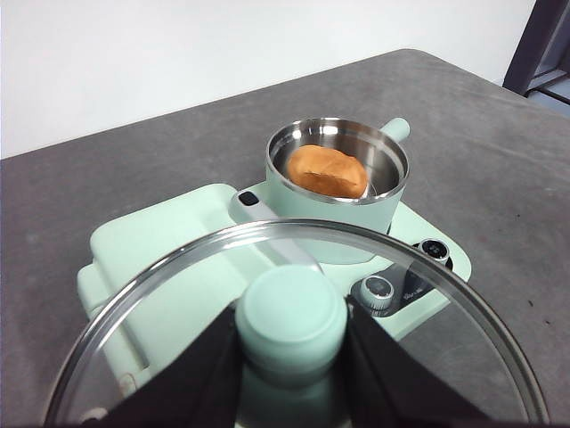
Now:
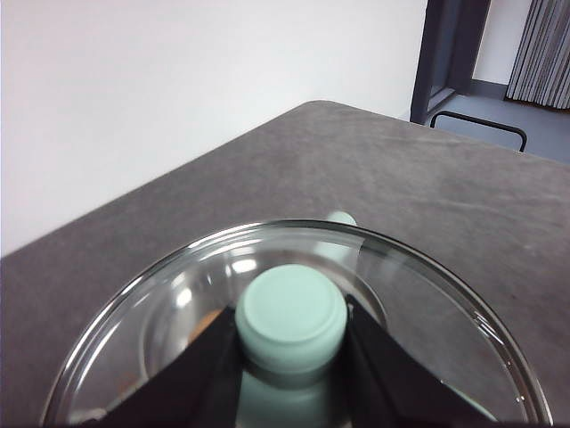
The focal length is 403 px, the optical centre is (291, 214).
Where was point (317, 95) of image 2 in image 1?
[413, 45]
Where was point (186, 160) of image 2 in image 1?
[293, 77]
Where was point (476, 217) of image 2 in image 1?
[515, 161]
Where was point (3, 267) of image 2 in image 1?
[162, 121]
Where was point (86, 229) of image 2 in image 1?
[217, 110]
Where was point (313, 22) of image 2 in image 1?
out of view
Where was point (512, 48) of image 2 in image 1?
out of view
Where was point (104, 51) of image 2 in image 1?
out of view
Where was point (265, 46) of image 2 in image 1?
out of view
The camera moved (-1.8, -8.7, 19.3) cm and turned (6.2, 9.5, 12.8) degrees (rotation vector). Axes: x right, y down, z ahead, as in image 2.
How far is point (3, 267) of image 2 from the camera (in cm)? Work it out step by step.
In image 1: (162, 121)
Lens distortion: small
Corrected for the turn = (162, 121) rotated by (-6.2, -9.5, -12.8) degrees = (73, 201)
Disparity in x = 73 - 3 = 70 px
Pixels from centre = 73 - 291 = -218 px
Depth = (focal length × move right - pixels from centre × move ahead) / disparity = (403 × (-1.8) - (-218) × 19.3) / 70 = (-725.4 - (-4207.4)) / 70 = 3482 / 70 = 49.7 cm
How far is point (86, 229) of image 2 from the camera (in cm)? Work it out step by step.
In image 1: (217, 110)
Lens distortion: small
Corrected for the turn = (217, 110) rotated by (-6.2, -9.5, -12.8) degrees = (130, 178)
Disparity in y = 178 - 229 = -51 px
Pixels from centre = 178 - 214 = -36 px
Depth = (focal length × move down - pixels from centre × move ahead) / disparity = (403 × (-8.7) - (-36) × 19.3) / (-51) = (-3506.1 - (-694.8)) / (-51) = -2811.3 / (-51) = 55.1 cm
